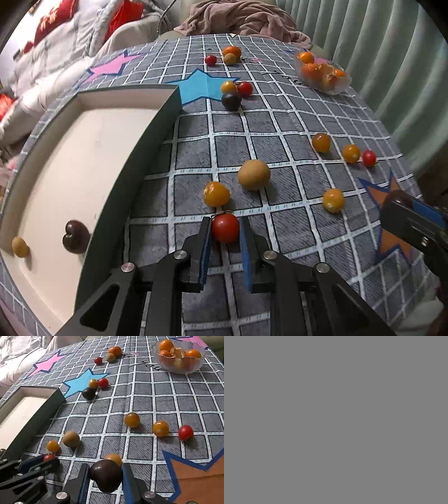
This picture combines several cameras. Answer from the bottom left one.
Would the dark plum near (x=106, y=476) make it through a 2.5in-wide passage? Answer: yes
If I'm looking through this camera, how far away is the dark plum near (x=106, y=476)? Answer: Close to 11cm.
